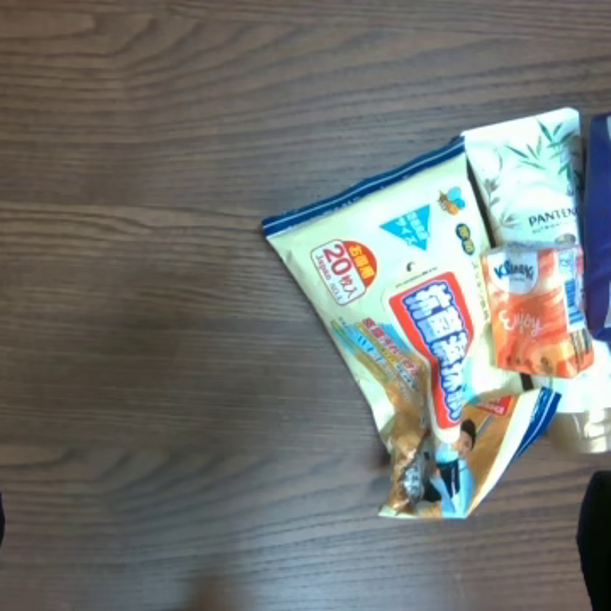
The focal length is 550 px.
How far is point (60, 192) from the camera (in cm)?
35.7
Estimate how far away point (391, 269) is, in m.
0.324
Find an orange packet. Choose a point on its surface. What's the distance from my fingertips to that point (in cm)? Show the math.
Where the fingertips would meet: at (274, 501), depth: about 9.5 cm
Orange packet: at (533, 274), depth: about 30.7 cm
Ahead = object depth - fingertip depth = 30.7 - 9.5 = 21.2 cm
Right of the fingertips: about 14.3 cm
Down from the fingertips: about -5.2 cm
Distance = sqrt(ahead^2 + right^2 + down^2) = sqrt(21.2^2 + 14.3^2 + (-5.2)^2) = 26.1 cm
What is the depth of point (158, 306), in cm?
36.3
